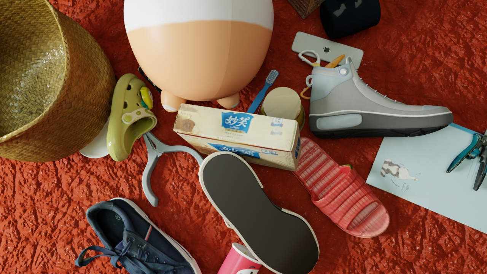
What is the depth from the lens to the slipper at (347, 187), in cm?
67.4
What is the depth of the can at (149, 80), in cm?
74.8
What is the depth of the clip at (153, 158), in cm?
72.3
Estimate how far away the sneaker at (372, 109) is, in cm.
66.8
